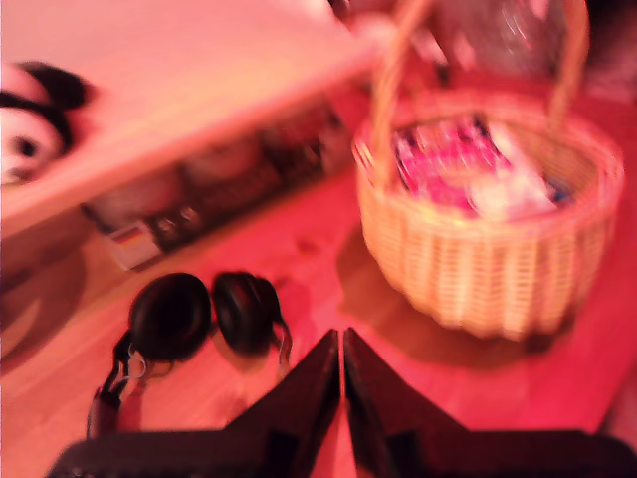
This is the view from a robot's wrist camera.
Which one is more in the foreground, the shelf at (170, 119) or point (497, 172)? Reply in plain English.
=> Pretty sure it's point (497, 172).
How far away does the headphones at (204, 314) sit from the point where this was shot? Reply in plain English.
=> The camera is 41.0 centimeters from the headphones at (204, 314).
How big is the depth gap between point (99, 128) and point (347, 388)? Reply in plain English.
=> 33.8 centimeters farther.
Compared with point (293, 151), is point (72, 375) closer to the camera? Return a boolean.
=> True
10 centimeters: is point (392, 44) farther than that from the camera? Return a boolean.
=> True
What's the 3D distance point (72, 375) to the headphones at (204, 314)? Reply in plain English.
=> Around 13.0 centimeters.
